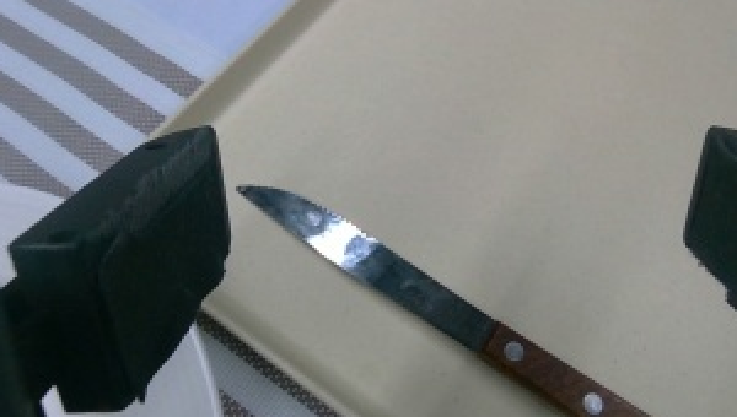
(1) Not the pixel distance, the real one: how far is point column 266, row 410 from point column 175, row 79, in cm? Spell it out.
Solution: Fifteen centimetres
(2) Depth of point column 666, row 312 from the viewer, in cm? Spell it out.
Solution: Eighteen centimetres
(3) From the camera, how far is point column 266, row 410, in cm? Spell it out.
Solution: Eighteen centimetres
